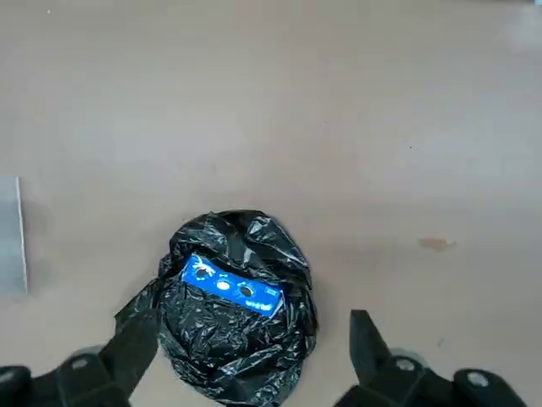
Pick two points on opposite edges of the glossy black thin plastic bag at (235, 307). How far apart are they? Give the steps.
Physical size ≈ 35.2 cm
Edge pixels: (184, 380), (288, 235)
Apparent size = √((288 - 184)² + (380 - 235)²) = 178 px
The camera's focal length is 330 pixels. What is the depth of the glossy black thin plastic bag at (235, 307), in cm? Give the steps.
Distance from the camera = focal length × physical size / apparent size = 330 × 35.2 / 178 = 65.3 cm
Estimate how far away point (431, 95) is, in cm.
60.4
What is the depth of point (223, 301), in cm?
64.5
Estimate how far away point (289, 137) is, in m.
0.615
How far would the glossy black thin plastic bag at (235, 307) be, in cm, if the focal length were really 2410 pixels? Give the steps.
Distance from the camera = focal length × physical size / apparent size = 2410 × 35.2 / 178 = 476.6 cm
